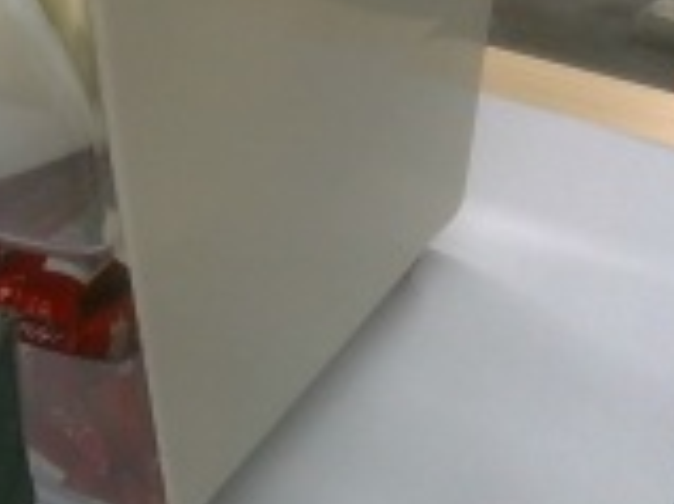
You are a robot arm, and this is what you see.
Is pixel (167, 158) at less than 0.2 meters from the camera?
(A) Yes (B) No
(A)
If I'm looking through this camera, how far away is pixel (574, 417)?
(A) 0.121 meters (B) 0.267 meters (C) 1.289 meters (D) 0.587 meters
(B)
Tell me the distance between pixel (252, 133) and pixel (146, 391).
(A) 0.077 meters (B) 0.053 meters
(B)
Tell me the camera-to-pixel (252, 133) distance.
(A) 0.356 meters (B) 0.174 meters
(B)
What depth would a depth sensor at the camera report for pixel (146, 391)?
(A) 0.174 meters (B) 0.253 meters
(A)
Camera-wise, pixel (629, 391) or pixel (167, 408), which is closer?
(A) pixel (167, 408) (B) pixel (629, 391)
(A)
